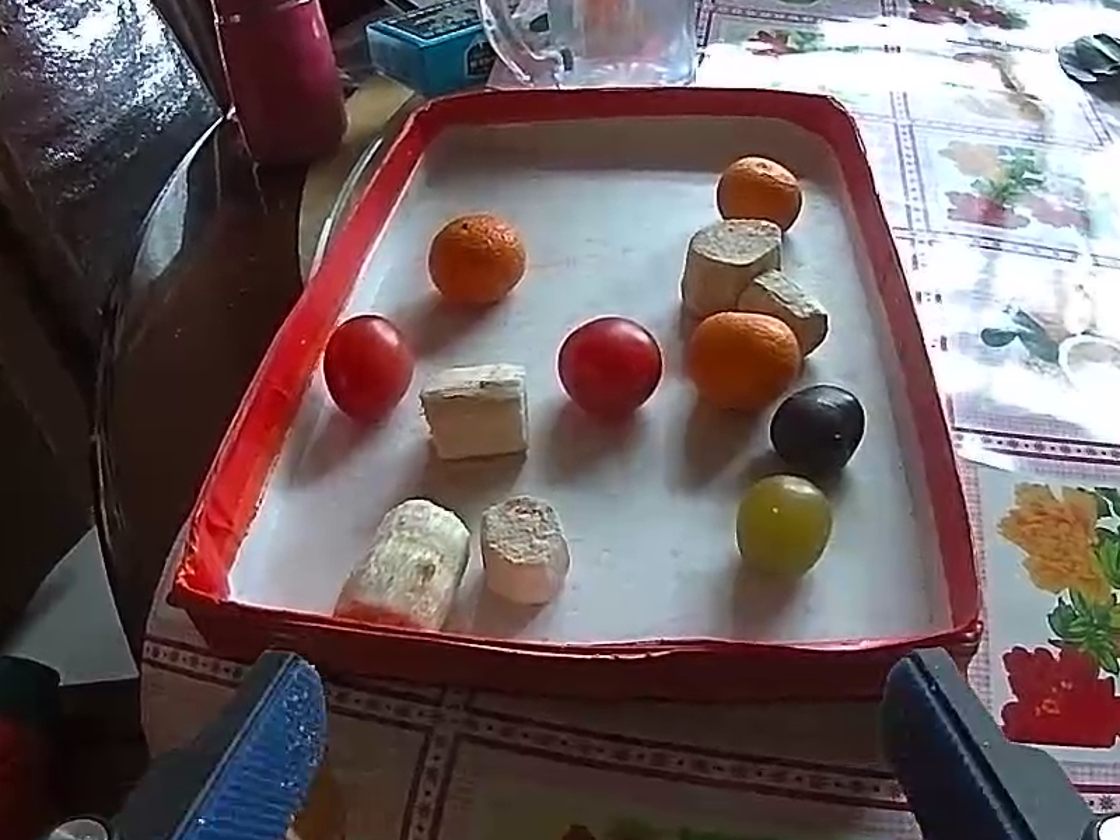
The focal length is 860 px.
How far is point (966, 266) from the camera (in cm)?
33.2
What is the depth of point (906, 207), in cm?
36.6
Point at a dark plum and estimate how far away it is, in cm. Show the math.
Location: (816, 430)
Endpoints: (777, 406), (853, 454)
Size in the image = sqrt((853 - 777)**2 + (454 - 406)**2) = 90 px
True size ~ 2.6 cm
Distance = focal length * true size / size in the image = 860 * 2.6 / 90 = 24.8 cm
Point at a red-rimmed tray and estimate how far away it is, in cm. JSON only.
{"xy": [854, 294], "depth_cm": 31.8}
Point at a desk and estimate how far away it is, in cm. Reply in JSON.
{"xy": [1108, 409], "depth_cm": 26.8}
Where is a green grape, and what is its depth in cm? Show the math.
Location: (781, 524)
Endpoints: (784, 475), (784, 578)
Size in the image = 578 - 475 = 103 px
True size ~ 2.7 cm
Distance = focal length * true size / size in the image = 860 * 2.7 / 103 = 22.5 cm
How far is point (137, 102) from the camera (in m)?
0.644
